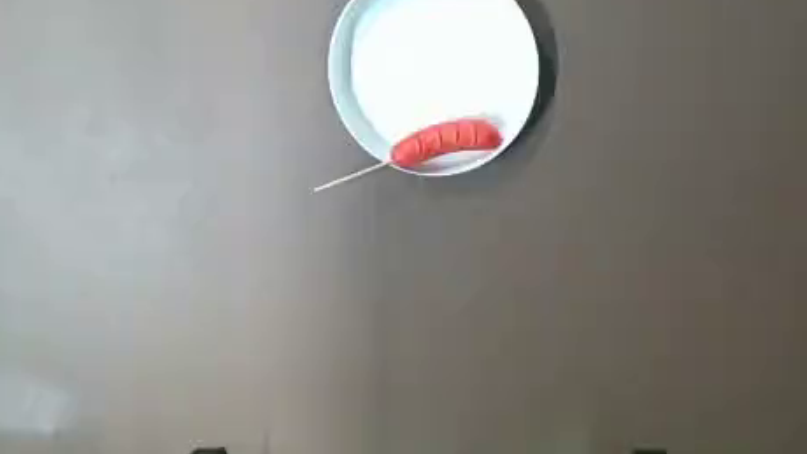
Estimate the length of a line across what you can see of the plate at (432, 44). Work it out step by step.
True span ≈ 18.5 cm
Edges: (328, 68), (537, 68)
Apparent span = 537 - 328 = 209 px
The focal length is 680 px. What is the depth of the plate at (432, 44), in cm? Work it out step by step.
Depth = focal length * true span / apparent span = 680 * 18.5 / 209 = 60.2 cm
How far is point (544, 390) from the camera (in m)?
0.676
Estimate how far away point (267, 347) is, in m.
0.690
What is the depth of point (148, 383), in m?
0.711
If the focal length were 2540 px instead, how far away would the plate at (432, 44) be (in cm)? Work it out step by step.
Depth = focal length * true span / apparent span = 2540 * 18.5 / 209 = 224.8 cm
